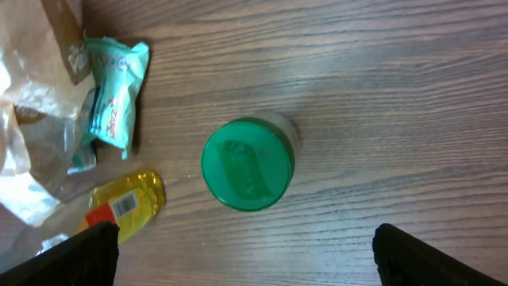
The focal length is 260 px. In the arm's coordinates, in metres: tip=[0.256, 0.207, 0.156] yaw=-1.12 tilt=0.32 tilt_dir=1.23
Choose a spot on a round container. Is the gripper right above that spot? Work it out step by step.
Round container: pixel (249, 156)
Spot straight below the gripper: (279, 170)
Gap right in the picture ~ -0.021 m
Gap up in the picture ~ 0.009 m
Picture right, in the arm's axes = (cos(yaw), sin(yaw)) = (cos(-1.12), sin(-1.12)) = (0.436, -0.900)
Picture up, in the arm's axes = (-sin(yaw), cos(yaw)) = (0.900, 0.436)
Move = gap right * picture right + gap up * picture up = -0.021 * (0.436, -0.900) + 0.009 * (0.900, 0.436) = (-0.001, 0.023) m
Goal = tip + move = (0.256, 0.207) + (-0.001, 0.023) = (0.255, 0.230) m
Distance to move = sqrt((-0.001)**2 + 0.023**2) = 0.023 m
Lined up (within 0.02 m)? 0.023 >= 0.02, so no
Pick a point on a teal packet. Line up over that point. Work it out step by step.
Teal packet: pixel (119, 60)
Spot straight below the gripper: (279, 170)
Gap right in the picture ~ -0.170 m
Gap up in the picture ~ 0.080 m
Picture right, in the arm's axes = (cos(yaw), sin(yaw)) = (cos(-1.12), sin(-1.12)) = (0.436, -0.900)
Picture up, in the arm's axes = (-sin(yaw), cos(yaw)) = (0.900, 0.436)
Move = gap right * picture right + gap up * picture up = -0.170 * (0.436, -0.900) + 0.080 * (0.900, 0.436) = (-0.002, 0.188) m
Goal = tip + move = (0.256, 0.207) + (-0.002, 0.188) = (0.254, 0.395) m
Distance to move = sqrt((-0.002)**2 + 0.188**2) = 0.188 m
Lined up before the move (within 0.02 m)? 0.188 >= 0.02, so no
